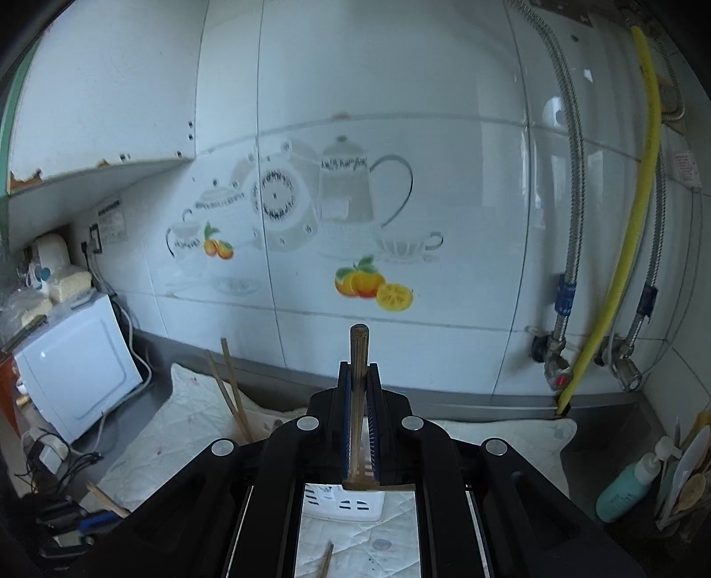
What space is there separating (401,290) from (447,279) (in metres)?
0.058

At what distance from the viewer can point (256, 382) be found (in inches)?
17.43

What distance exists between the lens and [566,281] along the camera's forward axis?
232mm

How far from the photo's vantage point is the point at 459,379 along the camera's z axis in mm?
358

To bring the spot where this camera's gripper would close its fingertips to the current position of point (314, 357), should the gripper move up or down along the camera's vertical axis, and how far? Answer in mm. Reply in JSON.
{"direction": "down", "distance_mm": 48}

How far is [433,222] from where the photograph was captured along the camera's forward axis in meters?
0.287

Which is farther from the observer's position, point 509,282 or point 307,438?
point 509,282

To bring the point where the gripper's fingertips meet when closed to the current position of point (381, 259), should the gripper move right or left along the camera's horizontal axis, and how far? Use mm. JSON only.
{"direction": "right", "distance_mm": 31}

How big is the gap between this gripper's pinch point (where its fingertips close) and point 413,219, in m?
0.218

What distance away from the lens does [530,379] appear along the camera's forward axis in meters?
0.325

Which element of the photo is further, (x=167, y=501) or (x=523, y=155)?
(x=523, y=155)

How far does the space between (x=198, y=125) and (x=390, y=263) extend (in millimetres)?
362

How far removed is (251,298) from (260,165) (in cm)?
19.9

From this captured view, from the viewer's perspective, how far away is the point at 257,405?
435 mm

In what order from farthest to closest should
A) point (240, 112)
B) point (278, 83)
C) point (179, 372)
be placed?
1. point (179, 372)
2. point (240, 112)
3. point (278, 83)

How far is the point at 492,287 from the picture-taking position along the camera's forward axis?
296 mm

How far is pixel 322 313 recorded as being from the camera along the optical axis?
1.231ft

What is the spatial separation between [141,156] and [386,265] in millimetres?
358

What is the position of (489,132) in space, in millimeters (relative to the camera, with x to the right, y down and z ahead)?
(145, -183, 227)

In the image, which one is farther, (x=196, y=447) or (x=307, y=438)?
(x=196, y=447)

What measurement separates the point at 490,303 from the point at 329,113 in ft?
0.974

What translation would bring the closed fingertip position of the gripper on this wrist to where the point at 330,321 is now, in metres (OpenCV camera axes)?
(-0.035, -0.011, 0.248)

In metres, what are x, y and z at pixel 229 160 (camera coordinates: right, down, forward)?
(-0.175, -0.200, 0.318)

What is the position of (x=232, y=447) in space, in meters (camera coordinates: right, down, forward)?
(-0.035, 0.041, 0.065)

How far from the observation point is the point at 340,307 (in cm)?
36.4

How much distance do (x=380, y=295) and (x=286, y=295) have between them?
13.3cm

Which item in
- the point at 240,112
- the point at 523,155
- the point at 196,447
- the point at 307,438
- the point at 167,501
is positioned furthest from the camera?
the point at 196,447
